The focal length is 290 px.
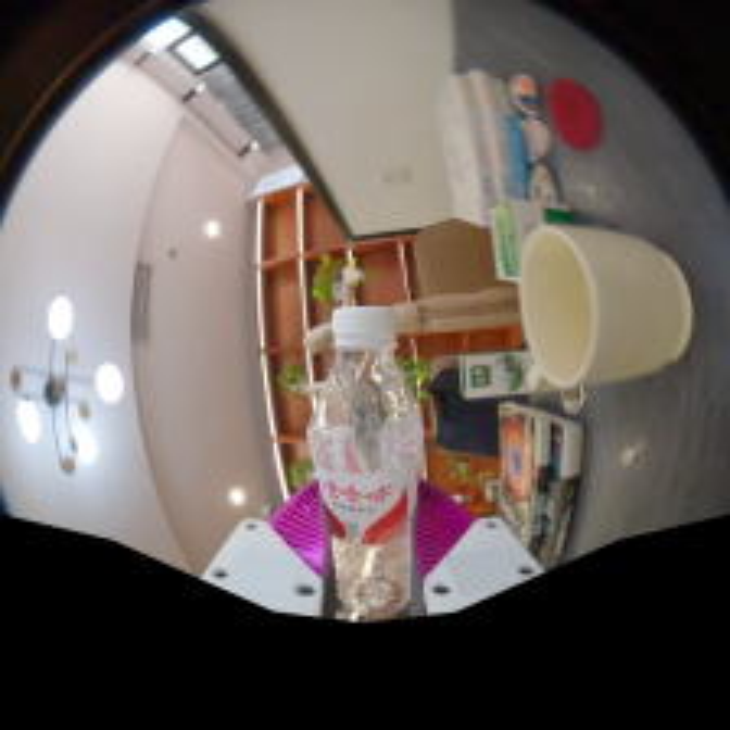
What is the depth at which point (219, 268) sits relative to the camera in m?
2.084

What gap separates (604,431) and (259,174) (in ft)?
10.473

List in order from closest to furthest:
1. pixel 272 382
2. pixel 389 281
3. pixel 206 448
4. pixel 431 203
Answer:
pixel 431 203 < pixel 206 448 < pixel 389 281 < pixel 272 382

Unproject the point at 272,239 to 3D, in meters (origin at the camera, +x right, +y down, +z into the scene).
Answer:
(-0.930, -1.233, 2.529)

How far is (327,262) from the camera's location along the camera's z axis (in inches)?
86.09

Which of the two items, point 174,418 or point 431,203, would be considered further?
point 174,418

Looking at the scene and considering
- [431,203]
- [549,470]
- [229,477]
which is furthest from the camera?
[229,477]

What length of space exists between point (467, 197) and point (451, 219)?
2.075ft

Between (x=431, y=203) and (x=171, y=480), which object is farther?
(x=171, y=480)

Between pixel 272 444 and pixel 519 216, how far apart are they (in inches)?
104.94

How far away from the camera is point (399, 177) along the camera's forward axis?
772 mm

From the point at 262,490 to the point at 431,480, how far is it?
5.210 feet

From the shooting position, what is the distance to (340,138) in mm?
560

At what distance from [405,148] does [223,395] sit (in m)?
2.091

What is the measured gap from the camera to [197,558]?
1378 mm

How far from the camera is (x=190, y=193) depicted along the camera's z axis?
1.621 meters

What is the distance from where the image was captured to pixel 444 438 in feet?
3.156

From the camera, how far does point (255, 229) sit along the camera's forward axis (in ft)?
8.038

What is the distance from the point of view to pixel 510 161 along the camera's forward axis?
0.810 ft

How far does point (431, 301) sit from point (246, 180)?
301.9cm

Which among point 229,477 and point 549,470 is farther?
point 229,477

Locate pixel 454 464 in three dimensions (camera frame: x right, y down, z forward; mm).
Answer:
(773, 877, 2305)

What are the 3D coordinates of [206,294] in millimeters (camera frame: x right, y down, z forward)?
(-1244, -540, 1937)
